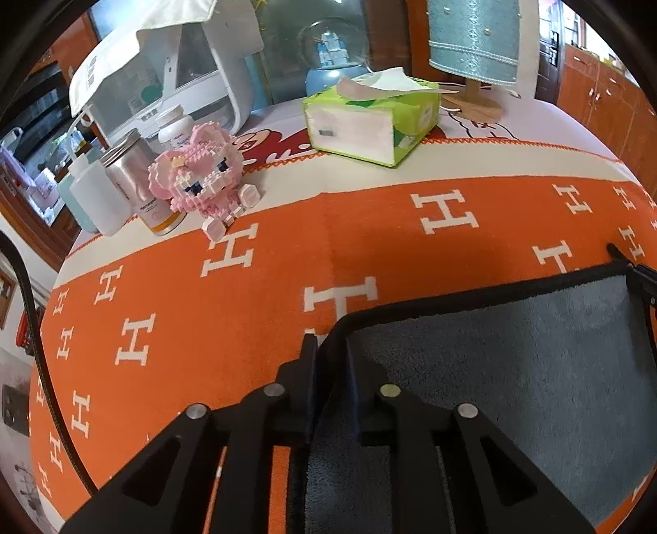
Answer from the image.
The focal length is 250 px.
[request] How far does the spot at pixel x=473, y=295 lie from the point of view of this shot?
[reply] ~5.1 inches
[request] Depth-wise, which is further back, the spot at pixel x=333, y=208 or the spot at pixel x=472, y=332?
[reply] the spot at pixel x=333, y=208
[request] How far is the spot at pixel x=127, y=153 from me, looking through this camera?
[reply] ~6.1 inches
